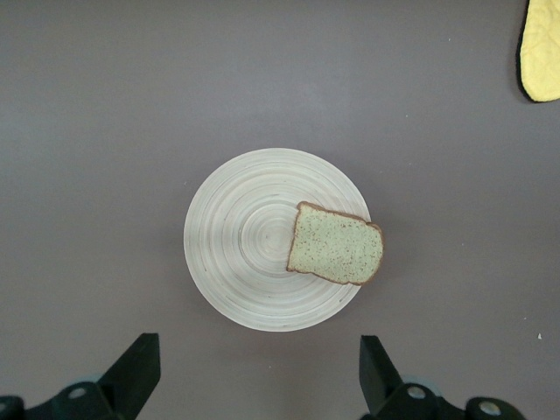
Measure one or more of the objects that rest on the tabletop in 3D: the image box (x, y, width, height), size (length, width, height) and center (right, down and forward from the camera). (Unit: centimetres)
1. white round plate: [184, 149, 186, 183]; [29.4, 27.6, 3.3]; [-1.3, 5.2, 55.2] cm

